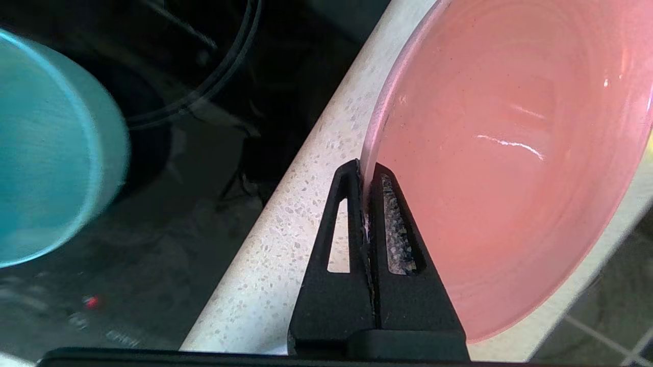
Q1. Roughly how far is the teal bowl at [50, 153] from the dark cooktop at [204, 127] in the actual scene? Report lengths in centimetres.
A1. around 9.3 centimeters

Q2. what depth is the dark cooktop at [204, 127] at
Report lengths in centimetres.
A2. around 22.6 centimeters

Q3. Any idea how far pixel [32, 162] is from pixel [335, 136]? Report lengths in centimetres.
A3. around 19.3 centimeters

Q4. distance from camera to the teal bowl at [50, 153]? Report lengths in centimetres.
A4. around 20.3 centimeters

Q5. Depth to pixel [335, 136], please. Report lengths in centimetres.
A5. around 24.2 centimeters

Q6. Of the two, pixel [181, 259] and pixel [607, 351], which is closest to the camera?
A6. pixel [181, 259]

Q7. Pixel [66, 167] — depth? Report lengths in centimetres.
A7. around 20.6 centimeters

